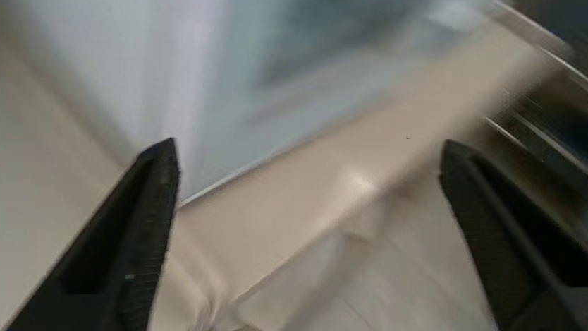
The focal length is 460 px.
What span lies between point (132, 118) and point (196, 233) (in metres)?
0.114

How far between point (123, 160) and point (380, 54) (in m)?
0.361

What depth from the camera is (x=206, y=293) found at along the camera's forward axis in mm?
344

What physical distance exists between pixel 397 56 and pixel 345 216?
245 millimetres

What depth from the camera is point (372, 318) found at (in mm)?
1435

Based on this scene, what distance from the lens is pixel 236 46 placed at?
295 millimetres

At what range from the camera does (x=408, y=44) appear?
0.595m

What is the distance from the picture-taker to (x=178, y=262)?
13.64 inches

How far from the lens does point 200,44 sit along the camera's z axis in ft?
0.943

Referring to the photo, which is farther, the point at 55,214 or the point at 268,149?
the point at 268,149

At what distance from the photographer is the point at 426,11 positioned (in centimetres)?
55.6

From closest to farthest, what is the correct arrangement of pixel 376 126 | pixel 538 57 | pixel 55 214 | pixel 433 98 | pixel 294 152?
1. pixel 55 214
2. pixel 294 152
3. pixel 376 126
4. pixel 433 98
5. pixel 538 57

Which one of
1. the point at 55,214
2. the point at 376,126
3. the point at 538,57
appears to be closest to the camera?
the point at 55,214

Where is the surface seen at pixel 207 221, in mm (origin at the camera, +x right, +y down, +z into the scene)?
(-79, 51, 411)

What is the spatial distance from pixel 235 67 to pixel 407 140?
0.330m

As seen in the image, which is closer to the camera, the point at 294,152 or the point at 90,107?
the point at 90,107

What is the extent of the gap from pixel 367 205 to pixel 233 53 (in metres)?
0.253

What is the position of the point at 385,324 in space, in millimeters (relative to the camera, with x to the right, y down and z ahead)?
(283, 497, 1443)

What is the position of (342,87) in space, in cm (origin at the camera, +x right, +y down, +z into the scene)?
(4.9, -8.2, 48.6)

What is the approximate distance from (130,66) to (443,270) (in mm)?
1516

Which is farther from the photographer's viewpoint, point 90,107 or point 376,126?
point 376,126

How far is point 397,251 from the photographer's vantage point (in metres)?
1.616

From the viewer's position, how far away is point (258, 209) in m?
0.440
